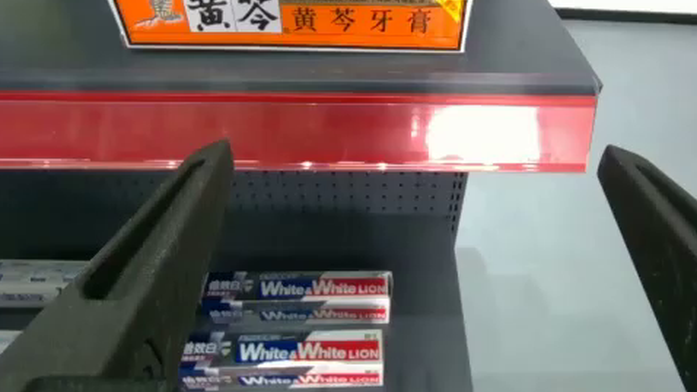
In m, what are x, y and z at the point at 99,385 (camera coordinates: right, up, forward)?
(-0.031, -0.024, 0.063)

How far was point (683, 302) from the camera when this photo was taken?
0.085 meters

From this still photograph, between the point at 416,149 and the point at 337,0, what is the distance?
91 mm

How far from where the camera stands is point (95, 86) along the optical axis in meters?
0.257

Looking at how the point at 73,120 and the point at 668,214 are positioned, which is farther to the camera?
the point at 73,120

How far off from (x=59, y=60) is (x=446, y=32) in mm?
210

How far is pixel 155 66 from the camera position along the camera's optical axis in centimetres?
25.9

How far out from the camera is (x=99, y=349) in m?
0.069

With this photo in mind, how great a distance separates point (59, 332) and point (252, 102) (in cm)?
19.6

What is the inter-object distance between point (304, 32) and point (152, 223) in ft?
0.637

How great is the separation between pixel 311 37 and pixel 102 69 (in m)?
0.111

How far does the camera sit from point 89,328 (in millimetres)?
72

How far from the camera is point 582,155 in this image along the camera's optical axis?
10.41 inches

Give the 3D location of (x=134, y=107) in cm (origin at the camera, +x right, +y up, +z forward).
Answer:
(-11.3, 4.7, 25.9)

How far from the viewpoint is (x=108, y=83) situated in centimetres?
25.6

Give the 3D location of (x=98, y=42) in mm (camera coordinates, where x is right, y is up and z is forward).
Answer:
(-141, 87, 276)

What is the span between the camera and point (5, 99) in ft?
0.857

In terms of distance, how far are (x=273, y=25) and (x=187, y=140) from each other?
0.258ft

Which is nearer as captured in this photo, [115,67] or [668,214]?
[668,214]

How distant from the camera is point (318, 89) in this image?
0.250 meters
